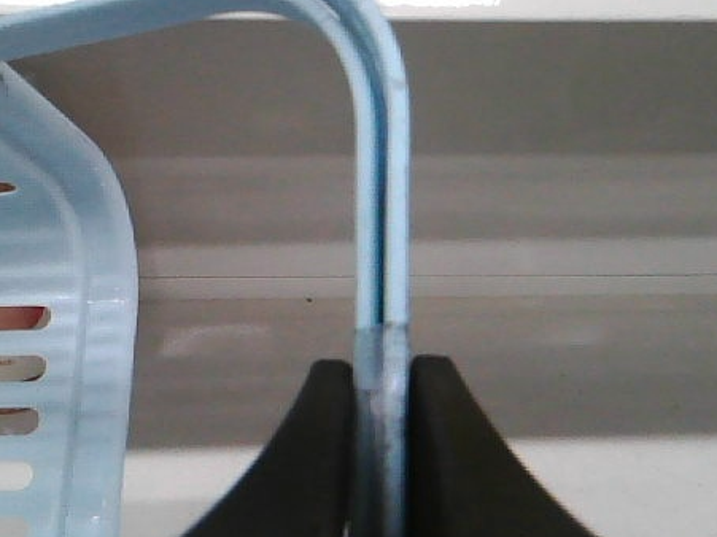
what depth is the spot at x=701, y=299 at
Answer:
Approximately 65.9 cm.
Quick check: how far is the spot at x=701, y=299 from the spot at x=444, y=501?
Answer:
Approximately 63.9 cm.
In terms of distance to the camera, which is greater: the spot at x=433, y=267 or the spot at x=158, y=486?
Answer:
The spot at x=433, y=267.
depth from camera for the spot at x=657, y=259
Answer:
Approximately 66.1 cm.
The spot at x=124, y=393: more than 20 cm from the lens or not? Reply YES or NO.
Answer:
YES.
Range to the spot at x=304, y=11?
Answer:
Approximately 13.6 cm.
i need the depth for the spot at x=444, y=501
Answer:
Approximately 8.5 cm.
